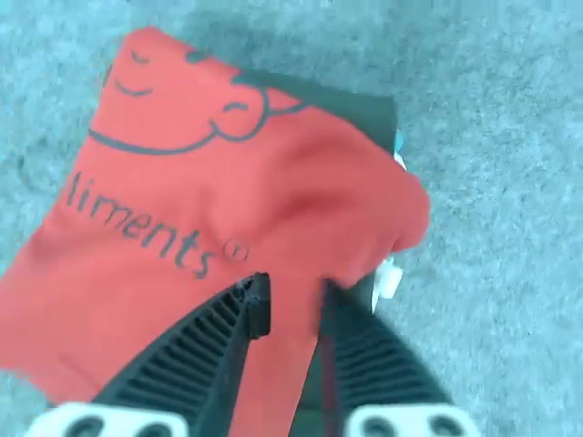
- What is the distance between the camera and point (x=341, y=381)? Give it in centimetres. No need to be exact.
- About 9 centimetres.
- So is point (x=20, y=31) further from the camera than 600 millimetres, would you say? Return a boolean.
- False
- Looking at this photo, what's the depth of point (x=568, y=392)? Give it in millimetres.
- Close to 298 millimetres.
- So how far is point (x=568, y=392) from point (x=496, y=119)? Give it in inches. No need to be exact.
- I'd say 8 inches.
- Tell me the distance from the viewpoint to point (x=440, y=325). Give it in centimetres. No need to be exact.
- It's about 28 centimetres away.
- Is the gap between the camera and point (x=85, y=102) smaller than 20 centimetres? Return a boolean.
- False
